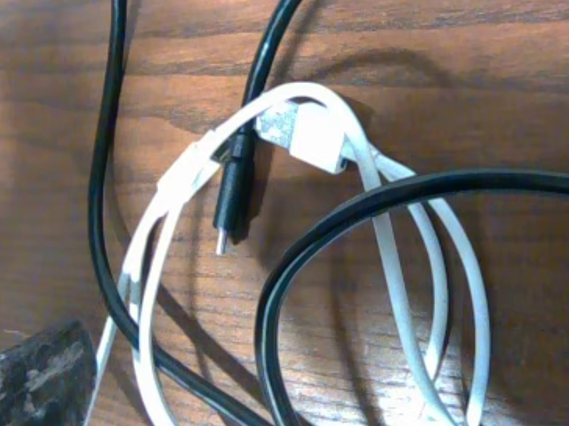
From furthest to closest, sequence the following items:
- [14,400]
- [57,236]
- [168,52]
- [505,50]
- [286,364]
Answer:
[57,236], [168,52], [286,364], [505,50], [14,400]

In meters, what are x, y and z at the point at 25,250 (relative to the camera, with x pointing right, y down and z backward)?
(-0.090, 0.013, -0.189)

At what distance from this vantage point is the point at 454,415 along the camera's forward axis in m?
0.108

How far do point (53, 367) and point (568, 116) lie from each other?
10.4 centimetres

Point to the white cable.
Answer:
(307, 127)

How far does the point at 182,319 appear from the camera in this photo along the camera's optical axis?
0.490ft

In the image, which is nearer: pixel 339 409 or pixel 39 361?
pixel 39 361

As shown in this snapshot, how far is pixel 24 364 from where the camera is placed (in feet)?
0.267

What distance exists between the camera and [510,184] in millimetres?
99

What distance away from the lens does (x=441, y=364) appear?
109 mm

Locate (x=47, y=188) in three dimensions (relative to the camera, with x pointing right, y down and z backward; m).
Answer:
(-0.081, -0.009, -0.184)

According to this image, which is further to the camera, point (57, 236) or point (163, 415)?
point (57, 236)

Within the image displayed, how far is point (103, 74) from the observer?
170 mm

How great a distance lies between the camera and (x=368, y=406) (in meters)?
0.118

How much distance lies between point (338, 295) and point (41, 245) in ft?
0.376

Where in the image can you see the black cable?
[496, 184]

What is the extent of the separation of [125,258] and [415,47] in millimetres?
104

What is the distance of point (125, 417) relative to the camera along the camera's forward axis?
0.160 m

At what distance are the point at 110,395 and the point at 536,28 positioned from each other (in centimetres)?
15.5
